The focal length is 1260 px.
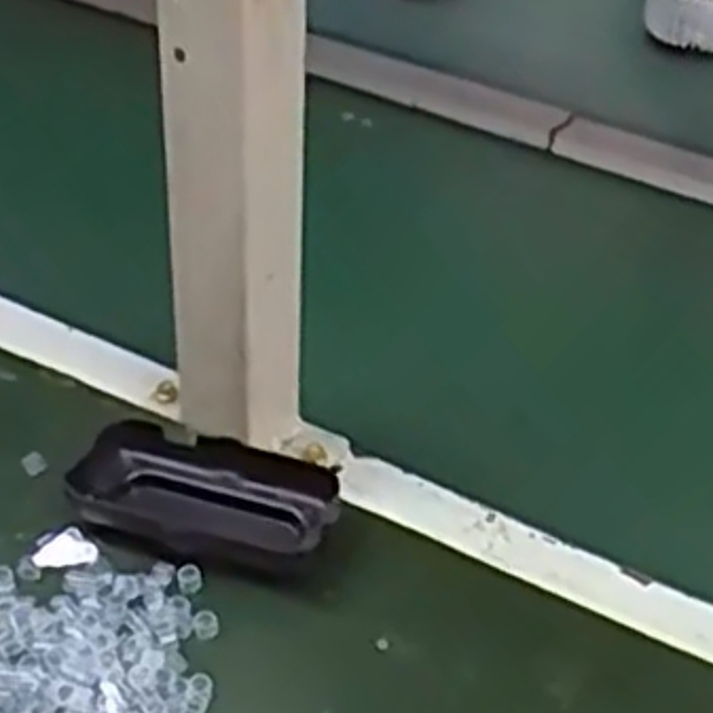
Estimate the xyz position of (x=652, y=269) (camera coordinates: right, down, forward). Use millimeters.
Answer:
(218, -64, 931)

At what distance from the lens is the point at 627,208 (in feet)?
3.00

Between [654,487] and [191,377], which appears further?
[654,487]

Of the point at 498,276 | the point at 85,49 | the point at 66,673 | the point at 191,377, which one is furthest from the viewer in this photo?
the point at 85,49

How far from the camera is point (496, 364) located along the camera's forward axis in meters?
0.98

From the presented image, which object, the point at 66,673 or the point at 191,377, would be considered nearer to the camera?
the point at 66,673

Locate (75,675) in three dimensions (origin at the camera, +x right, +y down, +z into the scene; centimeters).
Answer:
(-10.5, 11.9, 46.3)

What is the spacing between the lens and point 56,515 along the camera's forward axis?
527 millimetres

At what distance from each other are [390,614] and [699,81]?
742mm

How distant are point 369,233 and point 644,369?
236mm

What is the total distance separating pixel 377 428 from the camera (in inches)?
39.56

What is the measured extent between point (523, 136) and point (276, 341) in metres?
0.38

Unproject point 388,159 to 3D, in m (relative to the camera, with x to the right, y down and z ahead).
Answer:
(0.022, -0.137, 0.895)

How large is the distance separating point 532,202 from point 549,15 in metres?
0.26

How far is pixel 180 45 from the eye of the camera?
1.553 feet

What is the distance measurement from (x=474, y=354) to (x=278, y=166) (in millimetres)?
503

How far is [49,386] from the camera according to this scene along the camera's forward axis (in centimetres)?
60.0

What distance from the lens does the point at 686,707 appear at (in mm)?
461

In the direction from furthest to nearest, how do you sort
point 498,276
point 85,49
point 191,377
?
point 85,49 → point 498,276 → point 191,377

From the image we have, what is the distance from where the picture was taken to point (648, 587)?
0.53 metres

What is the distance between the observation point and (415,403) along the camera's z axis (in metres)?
1.00

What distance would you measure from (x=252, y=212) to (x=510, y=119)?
1.351 ft

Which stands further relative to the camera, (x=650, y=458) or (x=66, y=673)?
(x=650, y=458)
